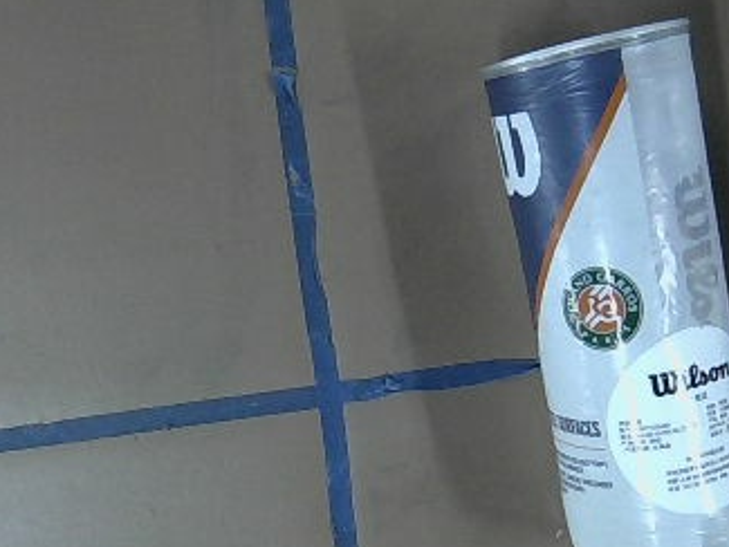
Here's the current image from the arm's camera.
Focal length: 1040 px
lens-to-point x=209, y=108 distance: 0.420 metres
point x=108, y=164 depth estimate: 0.418 metres
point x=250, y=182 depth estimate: 0.425 metres
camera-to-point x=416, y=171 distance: 0.432 metres
